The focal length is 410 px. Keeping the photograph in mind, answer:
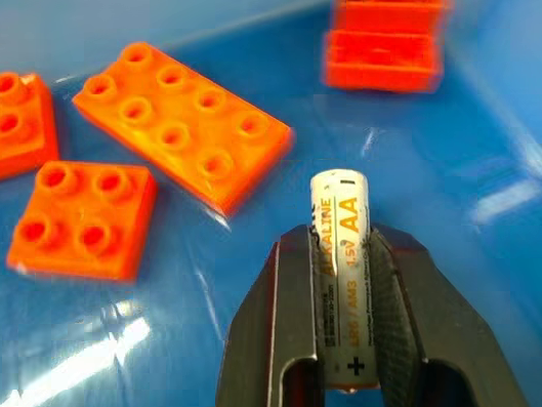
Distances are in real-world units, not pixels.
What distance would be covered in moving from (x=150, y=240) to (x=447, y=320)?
8.3 centimetres

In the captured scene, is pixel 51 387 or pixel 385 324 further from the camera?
pixel 51 387

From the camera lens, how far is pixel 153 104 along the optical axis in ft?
0.413

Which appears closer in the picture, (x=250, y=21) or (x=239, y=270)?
(x=239, y=270)

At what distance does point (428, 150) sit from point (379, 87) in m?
0.028

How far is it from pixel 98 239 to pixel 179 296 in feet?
0.090

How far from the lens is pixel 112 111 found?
12.6 centimetres

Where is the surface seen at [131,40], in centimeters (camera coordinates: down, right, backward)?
(-5.7, -4.8, -14.1)

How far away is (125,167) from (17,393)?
0.214 ft

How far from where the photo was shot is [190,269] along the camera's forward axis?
0.113 metres

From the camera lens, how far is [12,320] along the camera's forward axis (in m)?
0.109

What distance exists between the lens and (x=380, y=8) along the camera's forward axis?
0.409 ft

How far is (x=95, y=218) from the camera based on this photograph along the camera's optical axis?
0.110 metres

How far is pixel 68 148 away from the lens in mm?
130

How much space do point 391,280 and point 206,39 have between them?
0.116 metres

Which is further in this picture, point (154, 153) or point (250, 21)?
point (250, 21)

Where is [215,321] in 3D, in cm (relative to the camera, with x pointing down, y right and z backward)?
(3.1, -1.5, -10.7)

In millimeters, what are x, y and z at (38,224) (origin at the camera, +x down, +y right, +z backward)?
(6, -65, -112)

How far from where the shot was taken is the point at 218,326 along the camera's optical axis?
0.107m

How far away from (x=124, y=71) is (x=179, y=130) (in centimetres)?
3.2

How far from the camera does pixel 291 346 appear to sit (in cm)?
6.0

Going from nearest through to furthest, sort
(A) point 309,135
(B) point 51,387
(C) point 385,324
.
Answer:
(C) point 385,324 < (B) point 51,387 < (A) point 309,135

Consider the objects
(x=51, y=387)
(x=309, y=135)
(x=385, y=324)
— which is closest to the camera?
(x=385, y=324)
